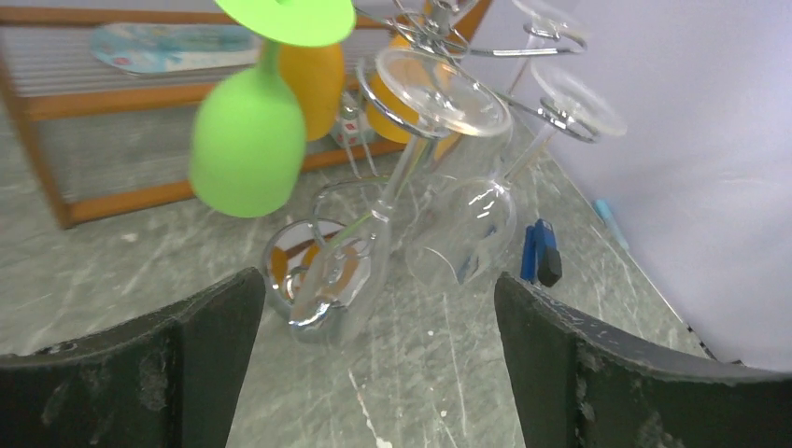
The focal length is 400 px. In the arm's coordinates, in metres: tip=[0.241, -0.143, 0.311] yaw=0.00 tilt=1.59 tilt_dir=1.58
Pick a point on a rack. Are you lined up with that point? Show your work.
Rack: at (31, 109)
Spot straight below the gripper: (267, 444)
Error right in the image ≈ -0.239 m
Error up in the image ≈ 0.181 m
Image right, in the arm's axes = (cos(yaw), sin(yaw)) = (cos(0.00), sin(0.00)) = (1.000, 0.000)
Image up, in the arm's axes = (-sin(yaw), cos(yaw)) = (0.000, 1.000)
Move = error right * image right + error up * image up = -0.239 * (1.000, 0.000) + 0.181 * (0.000, 1.000) = (-0.239, 0.181) m
Target = tip + move = (0.241, -0.143) + (-0.239, 0.181) = (0.002, 0.038) m
Distance to move = sqrt((-0.239)^2 + 0.181^2) = 0.300 m
Lined up (within 0.02 m)? 0.300 >= 0.02, so no
